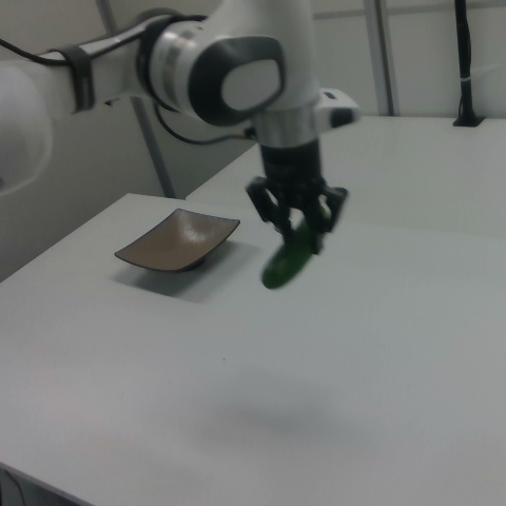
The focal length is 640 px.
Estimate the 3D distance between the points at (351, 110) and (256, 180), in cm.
16.8
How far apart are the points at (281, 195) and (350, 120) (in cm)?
13.1
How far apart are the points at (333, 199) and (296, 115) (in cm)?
12.6
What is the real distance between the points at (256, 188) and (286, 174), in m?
0.085
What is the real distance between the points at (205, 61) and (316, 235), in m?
0.306
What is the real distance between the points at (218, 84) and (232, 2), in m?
0.091
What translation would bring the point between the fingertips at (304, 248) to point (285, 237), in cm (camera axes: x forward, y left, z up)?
-1.5, 2.5, 1.4
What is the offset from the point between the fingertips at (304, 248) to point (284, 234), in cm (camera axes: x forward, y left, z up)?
-1.8, 2.6, 1.8
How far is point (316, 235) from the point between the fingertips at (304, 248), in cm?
4.1
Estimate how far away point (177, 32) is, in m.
0.648
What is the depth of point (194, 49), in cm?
61.9
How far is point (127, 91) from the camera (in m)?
0.692
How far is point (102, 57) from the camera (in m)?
0.654
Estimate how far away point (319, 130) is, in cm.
74.9
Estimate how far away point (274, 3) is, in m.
0.644
